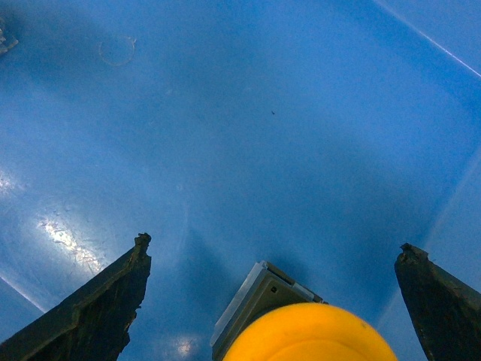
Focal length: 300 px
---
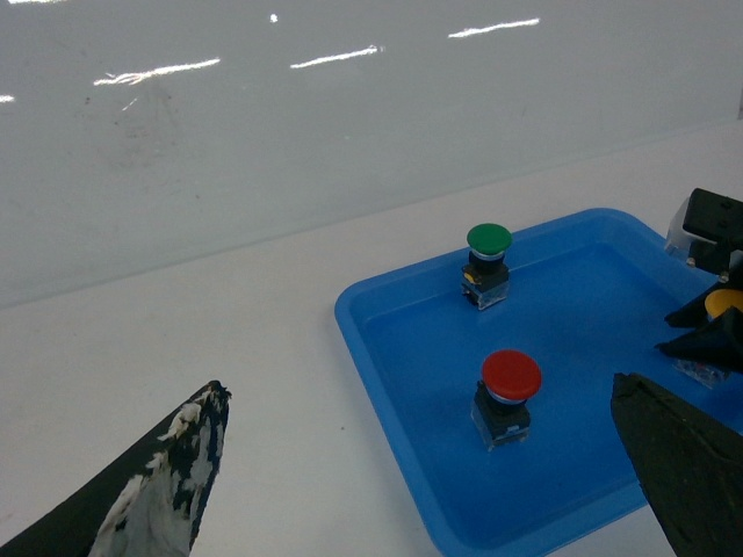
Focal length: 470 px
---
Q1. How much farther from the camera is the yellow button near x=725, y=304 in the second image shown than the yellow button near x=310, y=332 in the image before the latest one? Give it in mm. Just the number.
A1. 259

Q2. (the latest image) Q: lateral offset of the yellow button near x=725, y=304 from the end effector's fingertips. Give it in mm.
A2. right 234

